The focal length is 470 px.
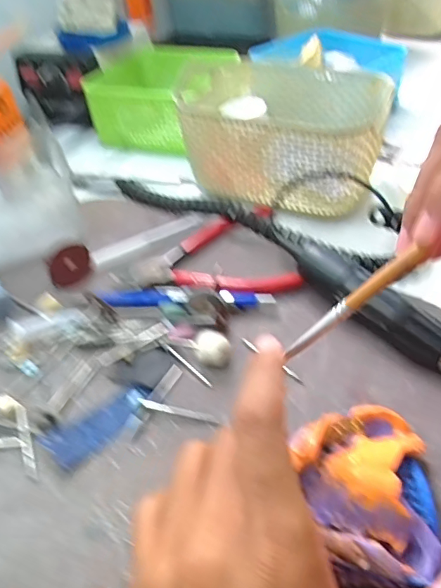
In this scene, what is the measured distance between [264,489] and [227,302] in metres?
0.16

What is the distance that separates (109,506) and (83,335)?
0.11 meters

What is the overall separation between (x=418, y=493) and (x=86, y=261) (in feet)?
0.81

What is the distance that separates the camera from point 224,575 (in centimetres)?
14.5

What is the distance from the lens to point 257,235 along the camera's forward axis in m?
0.35

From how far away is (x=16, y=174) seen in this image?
407 mm

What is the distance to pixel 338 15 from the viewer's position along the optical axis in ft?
1.93

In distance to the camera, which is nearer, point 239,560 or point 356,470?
point 239,560

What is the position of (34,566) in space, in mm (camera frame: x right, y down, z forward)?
(-77, 112, 214)

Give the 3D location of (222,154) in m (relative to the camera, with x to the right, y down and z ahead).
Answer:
(0.002, -0.111, 0.364)

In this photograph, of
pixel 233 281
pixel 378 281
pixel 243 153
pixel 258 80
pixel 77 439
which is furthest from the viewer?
pixel 258 80

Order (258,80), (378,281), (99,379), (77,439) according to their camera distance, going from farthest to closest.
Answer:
(258,80)
(99,379)
(77,439)
(378,281)

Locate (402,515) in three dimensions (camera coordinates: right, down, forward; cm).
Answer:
(7.1, 8.5, 18.7)

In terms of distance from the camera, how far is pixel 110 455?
246mm

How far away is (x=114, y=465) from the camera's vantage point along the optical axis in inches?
9.56

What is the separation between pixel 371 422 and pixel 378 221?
0.16m

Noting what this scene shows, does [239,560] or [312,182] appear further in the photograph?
[312,182]

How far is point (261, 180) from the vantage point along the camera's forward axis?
0.36 m

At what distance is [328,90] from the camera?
1.305 feet

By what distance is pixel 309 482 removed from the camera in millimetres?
211

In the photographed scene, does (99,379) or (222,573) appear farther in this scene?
(99,379)

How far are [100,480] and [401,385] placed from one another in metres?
0.16

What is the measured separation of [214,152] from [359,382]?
209 mm
